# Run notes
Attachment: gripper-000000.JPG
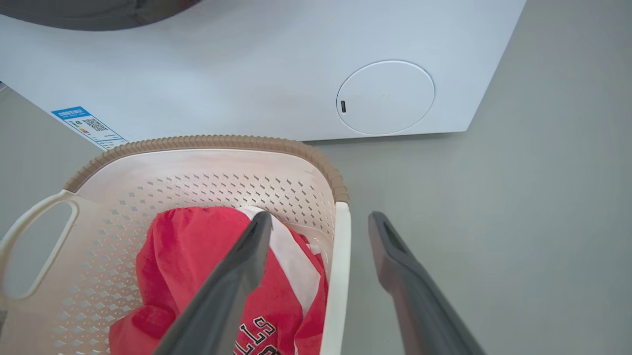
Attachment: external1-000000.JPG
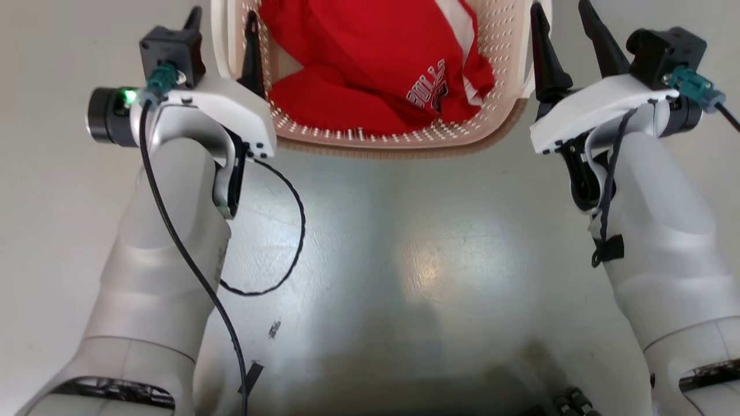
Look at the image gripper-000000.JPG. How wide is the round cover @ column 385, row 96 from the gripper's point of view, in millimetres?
Approx. 118 mm.
